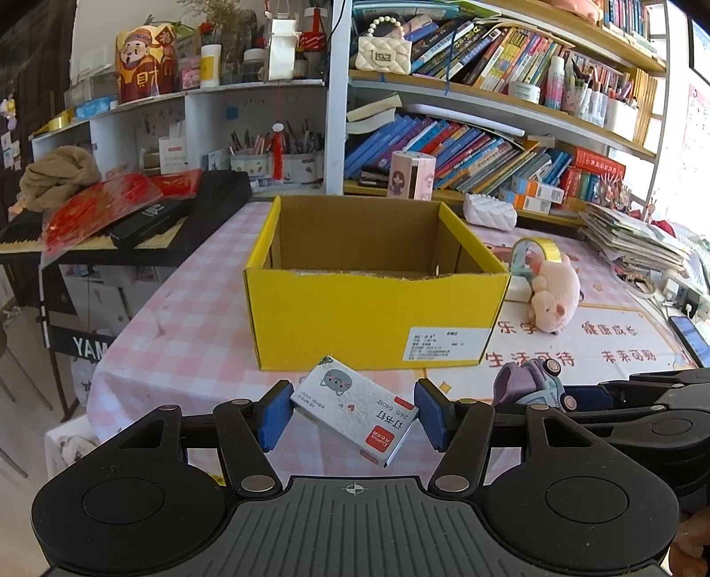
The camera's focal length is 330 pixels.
Operator: So how much further back is the pink checked tablecloth at (x=187, y=337) than the spot at (x=230, y=434), then?
A) 3.1 in
B) 5.8 in
C) 10.8 in
D) 1.6 in
Robot: C)
Operator: From where this photo was taken, how far away is the truck at (x=533, y=382)?
A) 4.4 in
B) 7.3 in
Robot: B)
Operator: Given the open yellow cardboard box at (x=377, y=320) and the black keyboard at (x=191, y=209), return the one farther from the camera.
A) the open yellow cardboard box
B) the black keyboard
Robot: B)
Operator: Determine the additional camera distance of the spot at (x=345, y=77) over the spot at (x=121, y=228).
A) 5.0 in
B) 2.5 in
C) 3.5 in
D) 7.1 in
Robot: C)
